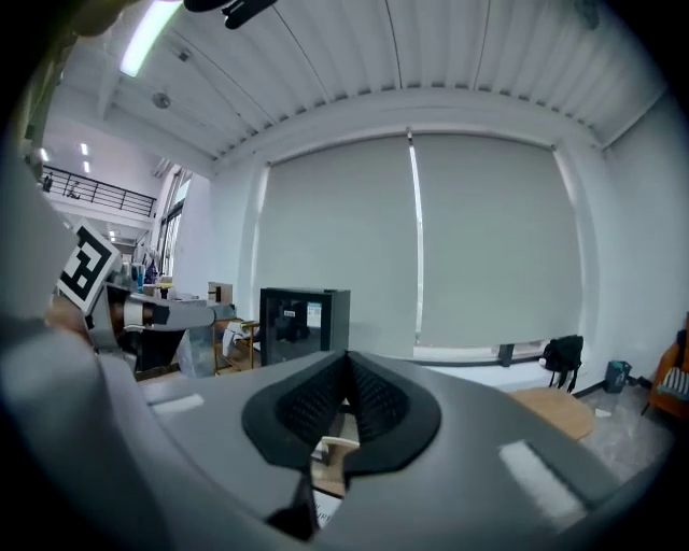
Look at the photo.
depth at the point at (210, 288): 166.6 cm.
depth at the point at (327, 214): 148.2 cm.
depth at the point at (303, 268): 152.6 cm.
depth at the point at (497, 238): 101.5 cm.
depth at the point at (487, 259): 103.9 cm.
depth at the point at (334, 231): 144.9 cm.
